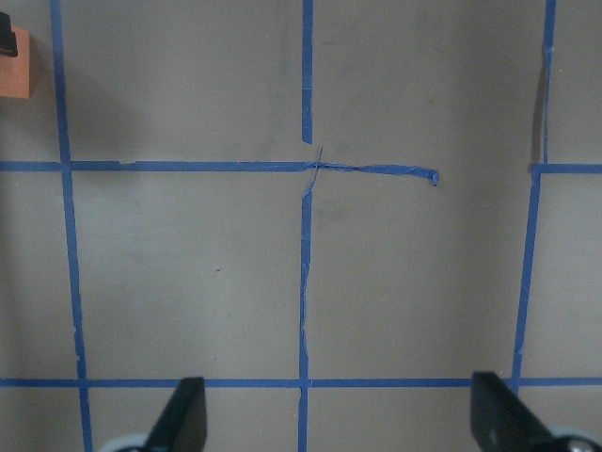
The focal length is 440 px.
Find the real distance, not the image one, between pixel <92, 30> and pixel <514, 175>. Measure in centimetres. 44.8 centimetres
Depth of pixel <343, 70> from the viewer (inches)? 17.1 inches
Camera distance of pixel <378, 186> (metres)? 0.457 metres
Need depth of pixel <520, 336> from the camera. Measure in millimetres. 492 millimetres
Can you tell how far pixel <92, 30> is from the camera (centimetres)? 42.3 centimetres
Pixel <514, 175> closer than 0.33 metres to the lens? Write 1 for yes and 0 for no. 0
